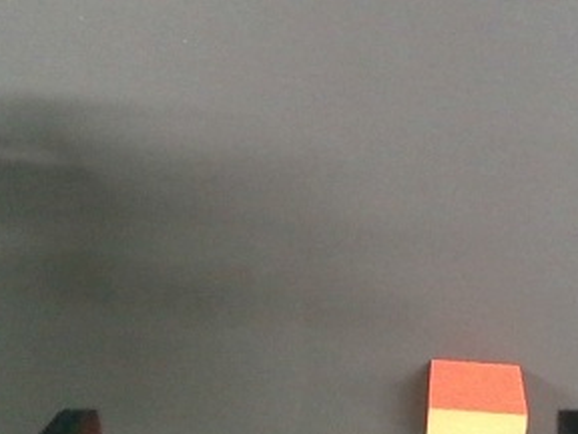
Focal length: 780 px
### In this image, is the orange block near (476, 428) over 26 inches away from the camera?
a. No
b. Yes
a

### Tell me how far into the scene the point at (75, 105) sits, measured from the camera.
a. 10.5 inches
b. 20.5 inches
b

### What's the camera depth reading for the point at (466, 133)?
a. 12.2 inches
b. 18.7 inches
b

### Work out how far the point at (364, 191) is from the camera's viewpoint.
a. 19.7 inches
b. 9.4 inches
a

